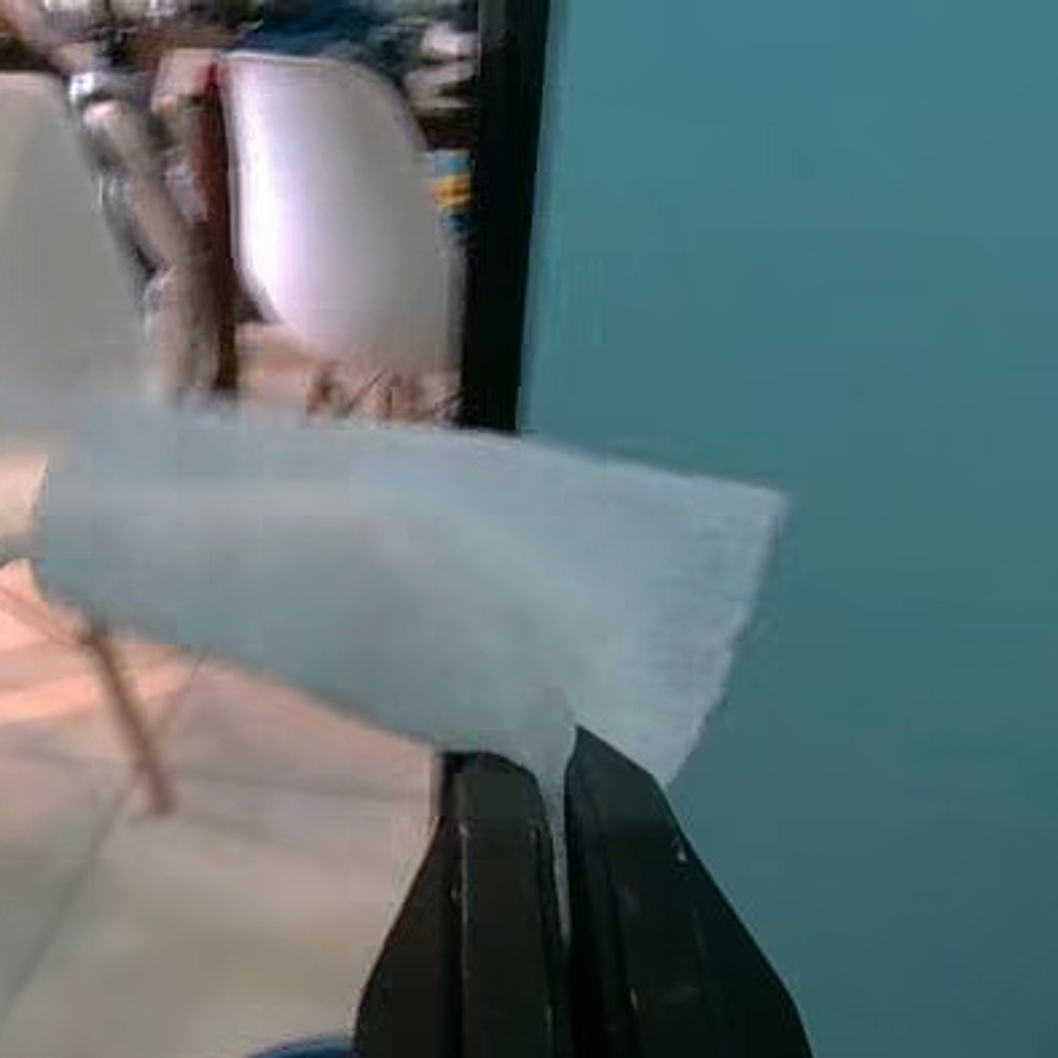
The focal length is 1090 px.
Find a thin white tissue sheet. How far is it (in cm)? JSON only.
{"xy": [385, 570], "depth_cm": 12.0}
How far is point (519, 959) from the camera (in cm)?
7.1
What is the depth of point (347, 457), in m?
0.13
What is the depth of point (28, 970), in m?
1.10
